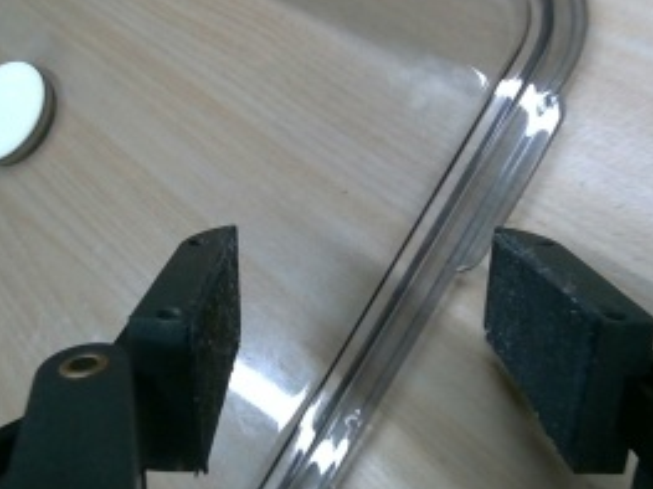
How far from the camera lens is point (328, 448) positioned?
118 millimetres

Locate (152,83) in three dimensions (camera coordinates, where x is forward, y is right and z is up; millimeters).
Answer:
(160, -52, 49)

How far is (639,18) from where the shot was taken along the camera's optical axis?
0.118 metres

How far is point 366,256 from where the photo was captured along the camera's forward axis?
0.411 feet

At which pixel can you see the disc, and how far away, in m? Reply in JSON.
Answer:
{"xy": [6, 112], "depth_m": 0.171}

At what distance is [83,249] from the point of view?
0.154 metres

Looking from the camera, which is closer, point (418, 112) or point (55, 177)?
point (418, 112)

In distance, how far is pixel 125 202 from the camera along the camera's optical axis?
15.3 cm

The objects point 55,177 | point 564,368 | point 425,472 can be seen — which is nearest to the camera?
point 564,368

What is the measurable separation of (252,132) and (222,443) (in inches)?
3.10

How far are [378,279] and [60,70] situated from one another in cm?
13.0

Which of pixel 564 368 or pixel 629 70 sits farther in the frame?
pixel 629 70

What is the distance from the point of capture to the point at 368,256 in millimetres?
125

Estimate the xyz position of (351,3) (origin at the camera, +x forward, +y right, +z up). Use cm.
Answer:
(14.3, 0.7, 6.4)

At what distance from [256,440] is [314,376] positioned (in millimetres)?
20

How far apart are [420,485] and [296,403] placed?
0.103ft

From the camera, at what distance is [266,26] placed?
5.94 inches

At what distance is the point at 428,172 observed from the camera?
12.5cm
